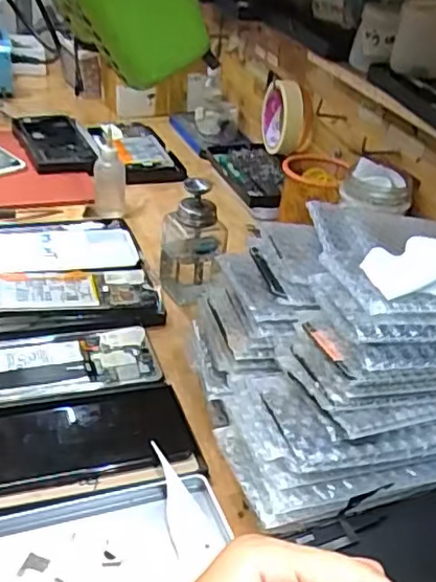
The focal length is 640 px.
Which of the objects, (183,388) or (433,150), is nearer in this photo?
(183,388)

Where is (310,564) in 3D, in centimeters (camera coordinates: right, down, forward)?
(3.5, 10.5, 23.6)

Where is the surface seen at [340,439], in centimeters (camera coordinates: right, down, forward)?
(7.3, 8.9, 37.5)

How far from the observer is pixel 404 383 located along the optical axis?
38.2 centimetres

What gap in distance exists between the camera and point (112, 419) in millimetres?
493

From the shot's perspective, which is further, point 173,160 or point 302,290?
point 173,160

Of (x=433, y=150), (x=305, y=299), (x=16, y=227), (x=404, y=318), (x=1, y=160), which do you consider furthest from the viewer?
(x=1, y=160)

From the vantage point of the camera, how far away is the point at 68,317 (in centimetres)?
58.3

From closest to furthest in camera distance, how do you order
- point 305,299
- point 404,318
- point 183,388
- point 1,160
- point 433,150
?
point 404,318 → point 305,299 → point 183,388 → point 433,150 → point 1,160

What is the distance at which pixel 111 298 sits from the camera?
0.606 m

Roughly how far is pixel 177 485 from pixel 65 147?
59.5 cm

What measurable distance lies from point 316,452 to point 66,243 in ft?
1.338

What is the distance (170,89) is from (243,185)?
32.8 cm

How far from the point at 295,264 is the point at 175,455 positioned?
16.8cm

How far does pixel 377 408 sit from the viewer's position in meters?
0.381

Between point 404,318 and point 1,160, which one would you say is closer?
point 404,318

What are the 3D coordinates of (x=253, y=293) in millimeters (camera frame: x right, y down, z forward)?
(26, 3, 468)

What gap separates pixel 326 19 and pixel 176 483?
524mm

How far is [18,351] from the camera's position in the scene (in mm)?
532

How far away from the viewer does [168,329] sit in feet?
2.037

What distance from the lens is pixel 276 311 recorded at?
45.2 cm

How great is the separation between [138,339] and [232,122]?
556 millimetres

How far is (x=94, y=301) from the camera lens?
23.55 inches
